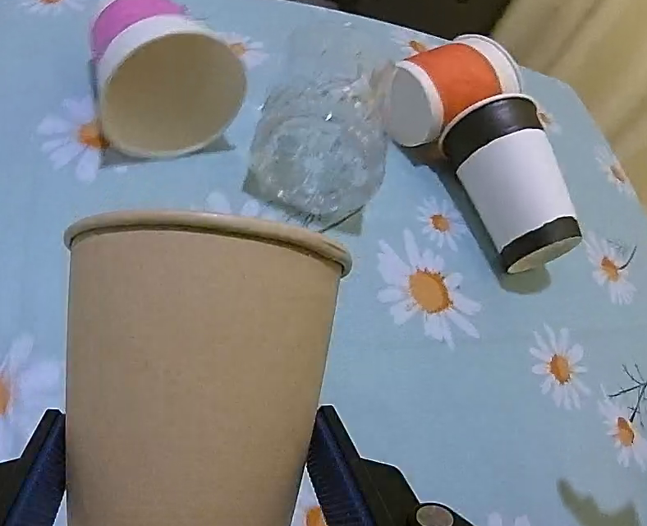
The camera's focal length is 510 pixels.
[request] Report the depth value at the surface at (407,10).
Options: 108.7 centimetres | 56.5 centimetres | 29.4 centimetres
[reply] 108.7 centimetres
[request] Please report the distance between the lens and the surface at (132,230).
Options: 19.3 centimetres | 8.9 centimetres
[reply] 8.9 centimetres
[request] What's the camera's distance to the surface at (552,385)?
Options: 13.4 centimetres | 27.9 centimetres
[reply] 27.9 centimetres
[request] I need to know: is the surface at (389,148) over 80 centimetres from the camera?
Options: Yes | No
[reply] No
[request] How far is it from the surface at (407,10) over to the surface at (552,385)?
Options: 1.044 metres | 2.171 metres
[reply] 1.044 metres
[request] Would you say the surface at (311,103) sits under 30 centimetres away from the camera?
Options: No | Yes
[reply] Yes
